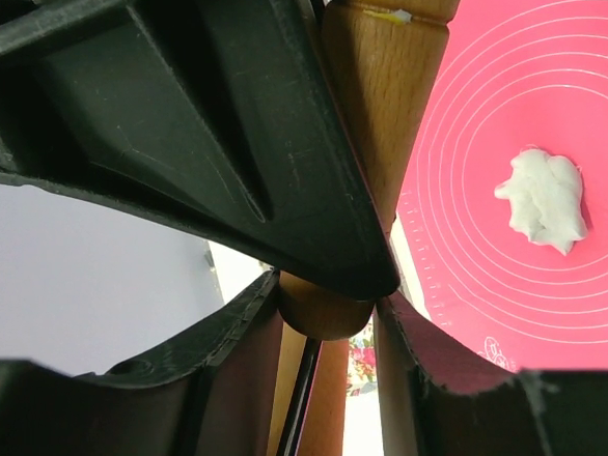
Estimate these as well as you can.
The dough at [542, 190] measures 6 cm across.
Along the camera's viewing axis, the wooden rolling pin at [386, 16] is 8 cm out.
